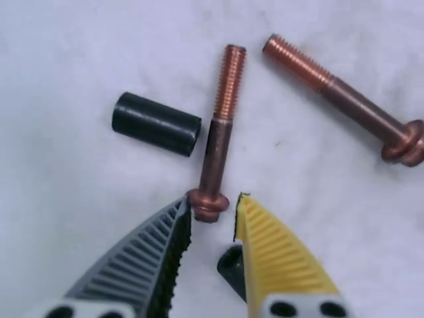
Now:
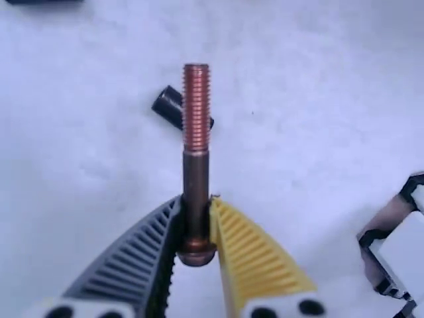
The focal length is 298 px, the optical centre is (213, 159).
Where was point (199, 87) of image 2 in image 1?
moved
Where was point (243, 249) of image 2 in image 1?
moved
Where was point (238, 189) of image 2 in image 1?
out of view
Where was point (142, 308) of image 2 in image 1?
on the gripper
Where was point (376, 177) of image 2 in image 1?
out of view
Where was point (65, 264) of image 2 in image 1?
out of view
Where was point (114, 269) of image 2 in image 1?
on the gripper
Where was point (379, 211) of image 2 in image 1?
out of view
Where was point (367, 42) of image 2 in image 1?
out of view
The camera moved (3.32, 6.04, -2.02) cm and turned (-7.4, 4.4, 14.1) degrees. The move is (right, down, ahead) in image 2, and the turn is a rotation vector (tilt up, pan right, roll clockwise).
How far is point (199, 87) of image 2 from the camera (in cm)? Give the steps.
Same point in image 1: it moved, so can't triangulate
Depth by eye ≈ 9.8 cm
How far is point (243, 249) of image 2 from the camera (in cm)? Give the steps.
Same point in image 1: it moved, so can't triangulate
Depth by eye ≈ 9.9 cm
